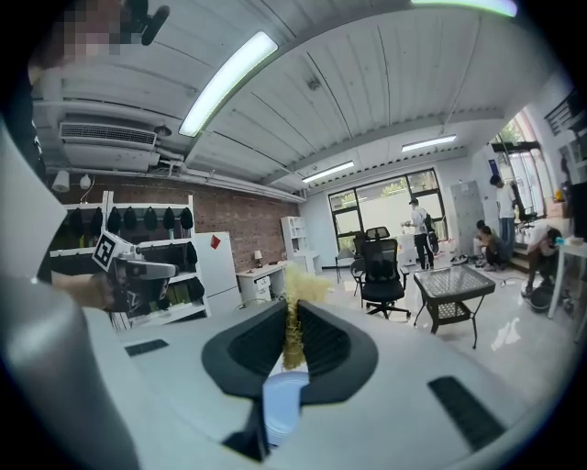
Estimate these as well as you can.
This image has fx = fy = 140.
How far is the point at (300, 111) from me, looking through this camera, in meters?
1.56 metres

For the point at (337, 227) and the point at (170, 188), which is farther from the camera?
The point at (337, 227)

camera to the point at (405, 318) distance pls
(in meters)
1.31 metres

